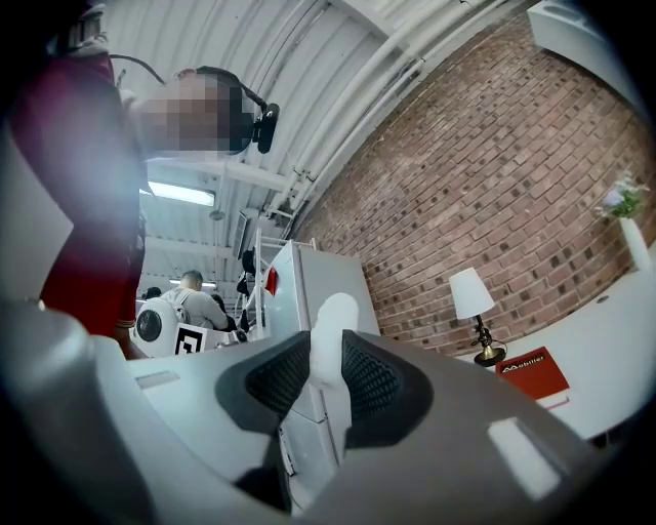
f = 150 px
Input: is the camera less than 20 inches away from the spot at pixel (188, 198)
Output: No
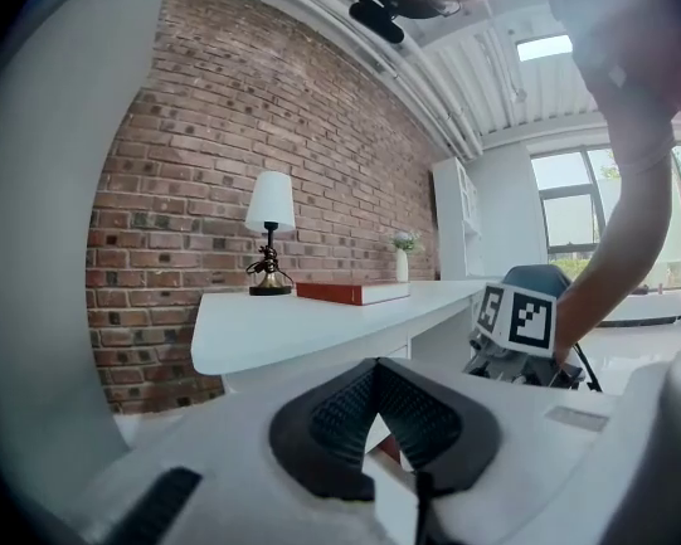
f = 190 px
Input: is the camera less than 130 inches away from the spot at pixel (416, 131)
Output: Yes
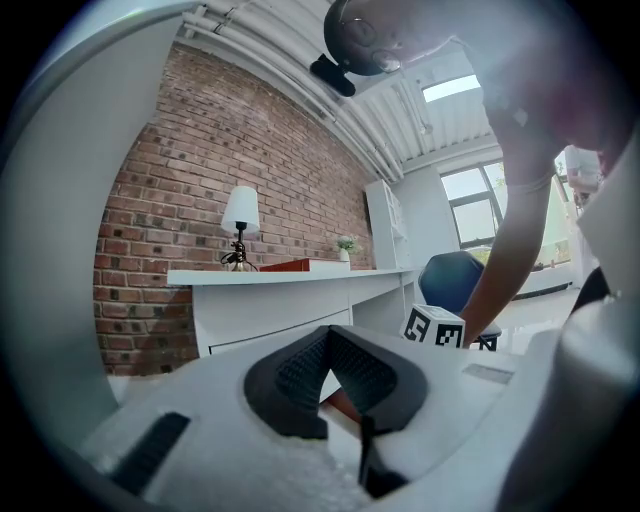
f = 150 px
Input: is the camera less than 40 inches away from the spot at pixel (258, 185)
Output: Yes
